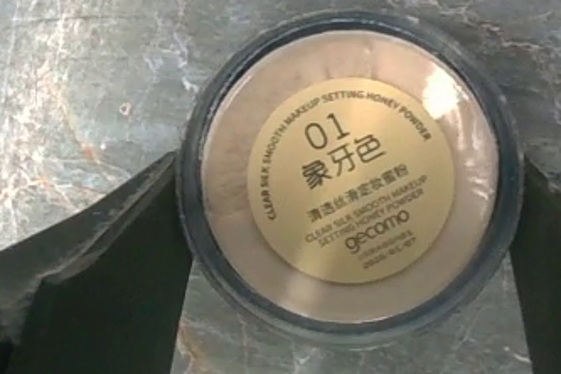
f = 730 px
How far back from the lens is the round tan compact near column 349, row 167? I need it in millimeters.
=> That's 119 mm.
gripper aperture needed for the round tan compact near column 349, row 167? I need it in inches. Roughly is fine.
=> 2 in
